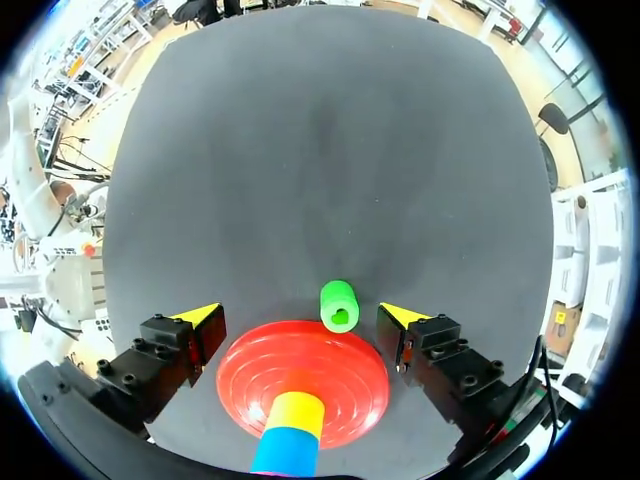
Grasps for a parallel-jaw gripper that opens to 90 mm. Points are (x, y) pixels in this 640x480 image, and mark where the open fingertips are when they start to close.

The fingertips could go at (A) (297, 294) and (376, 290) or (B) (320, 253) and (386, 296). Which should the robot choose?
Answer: A

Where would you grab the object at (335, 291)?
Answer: [[307, 306], [367, 297]]

